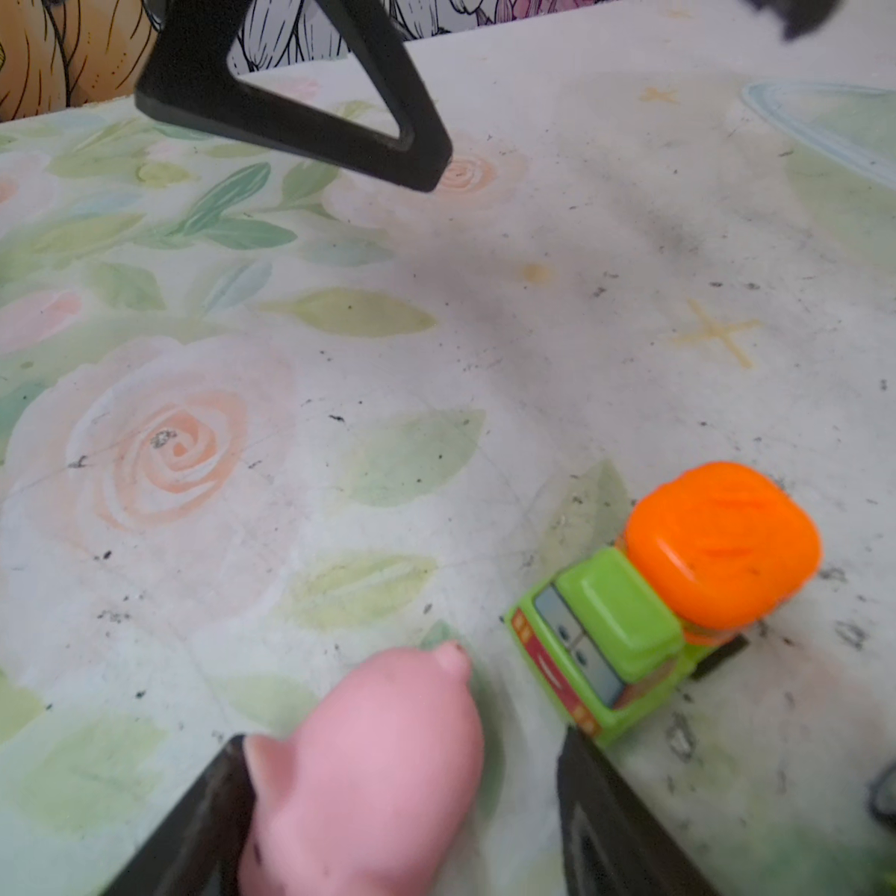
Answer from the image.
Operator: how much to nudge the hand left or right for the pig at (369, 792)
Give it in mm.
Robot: Left by 5 mm.
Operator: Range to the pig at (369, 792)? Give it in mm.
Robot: About 76 mm.
